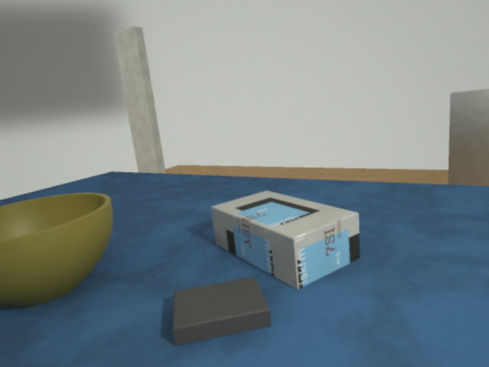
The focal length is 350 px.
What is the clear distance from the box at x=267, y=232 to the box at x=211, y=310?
About 2.3 centimeters.
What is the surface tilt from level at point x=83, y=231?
About 85 degrees.
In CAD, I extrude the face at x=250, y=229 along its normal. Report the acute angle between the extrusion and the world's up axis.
About 90 degrees.
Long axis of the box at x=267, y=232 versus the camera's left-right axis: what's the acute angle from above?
About 56 degrees.
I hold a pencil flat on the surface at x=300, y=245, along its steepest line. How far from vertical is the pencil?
About 0 degrees.
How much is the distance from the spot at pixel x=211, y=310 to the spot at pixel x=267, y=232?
About 7.9 centimeters.
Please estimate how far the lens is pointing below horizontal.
About 13 degrees.
